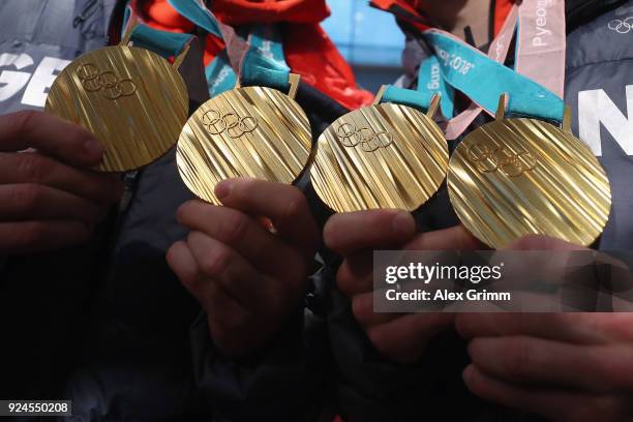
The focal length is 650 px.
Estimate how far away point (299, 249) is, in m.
0.399
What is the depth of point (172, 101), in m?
0.421
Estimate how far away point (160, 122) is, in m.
0.416
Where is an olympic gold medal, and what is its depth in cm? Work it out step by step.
Location: (529, 183)
Endpoints: (450, 169), (609, 202)
Span in the image = sqrt((609 - 450)^2 + (202 - 169)^2) = 162 px
True span ≈ 9.2 cm
Depth = focal length * true span / span in the image = 650 * 9.2 / 162 = 36.9 cm
